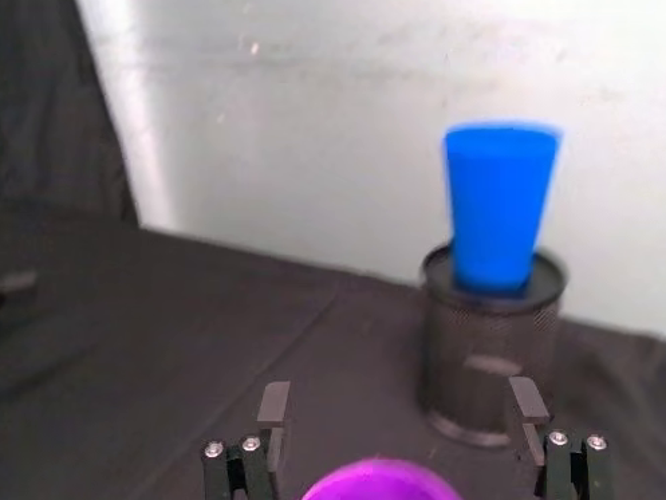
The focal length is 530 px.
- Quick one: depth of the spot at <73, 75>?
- about 84.2 cm
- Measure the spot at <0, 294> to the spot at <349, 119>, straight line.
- about 55.3 cm
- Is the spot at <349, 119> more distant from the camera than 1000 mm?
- no
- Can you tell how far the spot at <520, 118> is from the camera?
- about 65.7 cm
